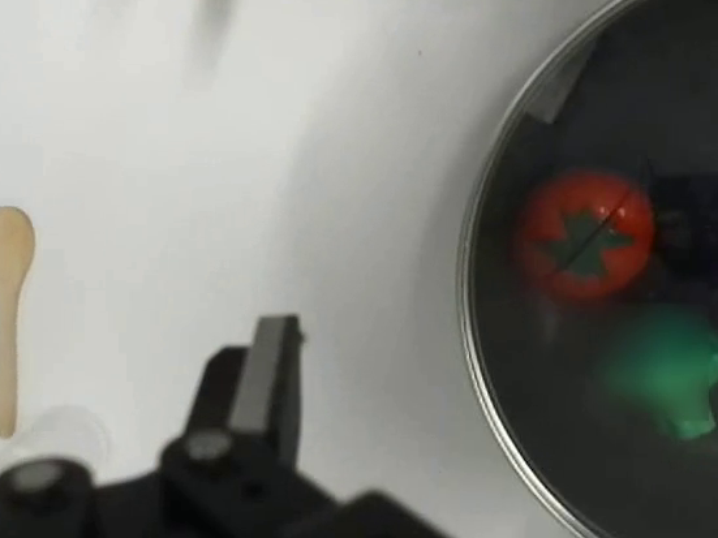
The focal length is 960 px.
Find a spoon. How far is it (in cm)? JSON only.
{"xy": [8, 233], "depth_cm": 51.5}
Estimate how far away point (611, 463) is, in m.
0.406
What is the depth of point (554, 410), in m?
0.405
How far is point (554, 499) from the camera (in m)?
0.368
